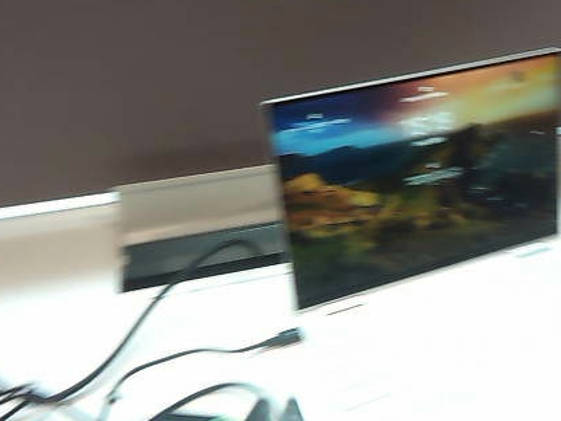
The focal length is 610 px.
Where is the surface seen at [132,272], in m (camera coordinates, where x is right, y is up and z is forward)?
(-0.146, -0.061, 0.627)

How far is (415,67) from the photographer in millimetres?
654

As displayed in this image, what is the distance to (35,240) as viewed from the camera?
0.671m

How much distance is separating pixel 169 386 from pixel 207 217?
0.688 feet

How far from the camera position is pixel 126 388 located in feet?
1.721

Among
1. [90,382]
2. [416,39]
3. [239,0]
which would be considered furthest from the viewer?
[416,39]

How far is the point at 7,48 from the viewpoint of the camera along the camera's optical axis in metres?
0.571

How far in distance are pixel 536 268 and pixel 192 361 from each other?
0.339 metres

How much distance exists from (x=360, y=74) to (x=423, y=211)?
17.4cm

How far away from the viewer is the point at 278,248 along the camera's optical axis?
64.1cm

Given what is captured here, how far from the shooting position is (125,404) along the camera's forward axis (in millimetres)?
513

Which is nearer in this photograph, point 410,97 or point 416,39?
point 410,97

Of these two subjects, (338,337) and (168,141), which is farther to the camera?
(168,141)

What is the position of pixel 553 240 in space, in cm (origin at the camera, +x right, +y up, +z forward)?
(28.5, -3.2, 61.8)

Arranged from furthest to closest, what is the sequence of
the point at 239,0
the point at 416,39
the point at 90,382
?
the point at 416,39 > the point at 239,0 > the point at 90,382

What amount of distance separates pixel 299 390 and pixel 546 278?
0.870 feet

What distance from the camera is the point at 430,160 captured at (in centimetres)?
55.9

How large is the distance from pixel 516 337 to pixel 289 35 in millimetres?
359

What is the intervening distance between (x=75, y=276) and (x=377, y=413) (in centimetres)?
32.5

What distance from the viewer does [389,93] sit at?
20.83 inches

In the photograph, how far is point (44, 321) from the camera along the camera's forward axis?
1.925 feet

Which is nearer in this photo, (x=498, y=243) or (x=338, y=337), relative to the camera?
(x=338, y=337)

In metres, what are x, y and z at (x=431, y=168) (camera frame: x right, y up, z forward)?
(0.142, 0.040, 0.561)
